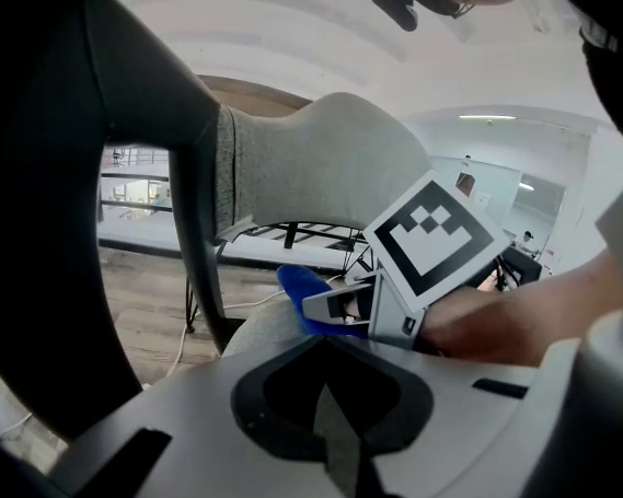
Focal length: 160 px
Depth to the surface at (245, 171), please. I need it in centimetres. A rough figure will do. ~13 cm
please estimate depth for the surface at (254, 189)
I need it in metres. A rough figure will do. ~0.16 m
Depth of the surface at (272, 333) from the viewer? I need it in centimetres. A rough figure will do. ~17 cm
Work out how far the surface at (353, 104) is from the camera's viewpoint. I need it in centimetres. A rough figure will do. ~24 cm
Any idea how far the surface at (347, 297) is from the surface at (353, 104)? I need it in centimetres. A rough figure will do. ~33 cm
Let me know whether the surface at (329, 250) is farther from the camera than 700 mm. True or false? true
